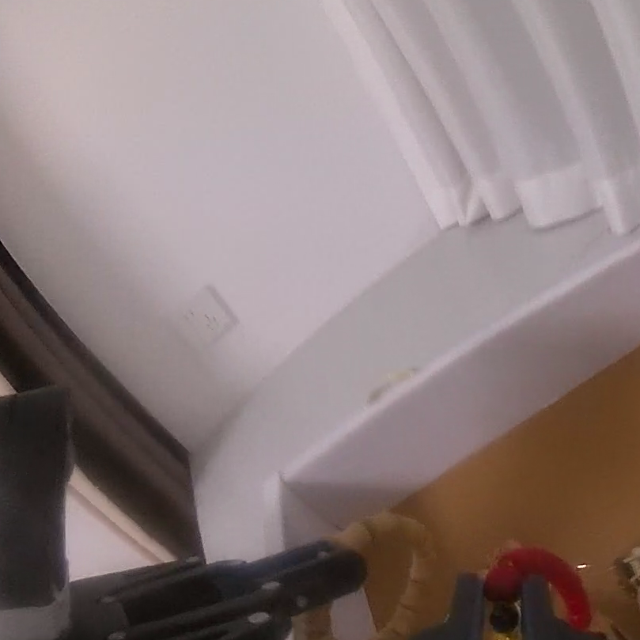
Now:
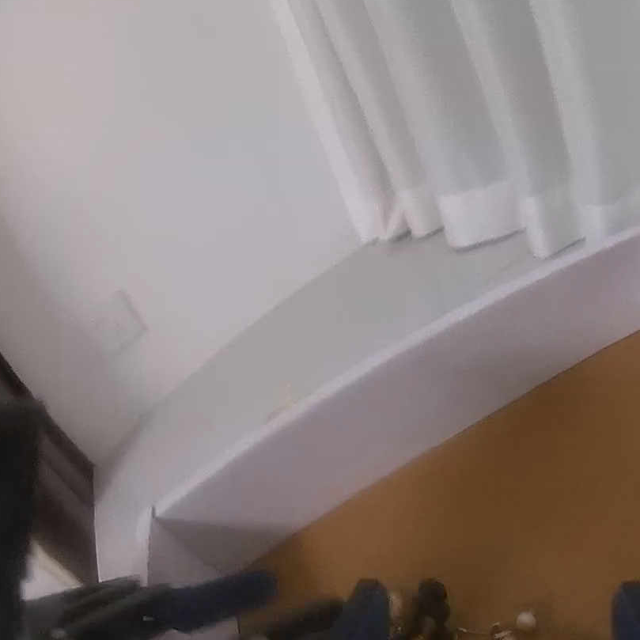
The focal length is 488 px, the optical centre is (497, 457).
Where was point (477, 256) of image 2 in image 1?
[557, 236]
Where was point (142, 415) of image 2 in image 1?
[238, 402]
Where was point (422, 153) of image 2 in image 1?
[496, 141]
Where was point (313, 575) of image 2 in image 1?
[437, 527]
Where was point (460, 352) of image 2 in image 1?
[564, 321]
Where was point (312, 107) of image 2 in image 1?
[381, 102]
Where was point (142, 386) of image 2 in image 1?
[235, 374]
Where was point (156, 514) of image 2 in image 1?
[283, 479]
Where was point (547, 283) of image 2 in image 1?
[637, 258]
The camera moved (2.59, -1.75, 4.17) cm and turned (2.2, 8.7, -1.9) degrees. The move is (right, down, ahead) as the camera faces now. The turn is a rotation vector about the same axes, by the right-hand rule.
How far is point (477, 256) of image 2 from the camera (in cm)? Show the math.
Same point in image 1: (557, 236)
Lens distortion: too large to triangulate
Depth by eye ≈ 66.0 cm
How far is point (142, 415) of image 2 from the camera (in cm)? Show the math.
Same point in image 1: (238, 402)
Lens distortion: too large to triangulate
Depth by eye ≈ 67.6 cm
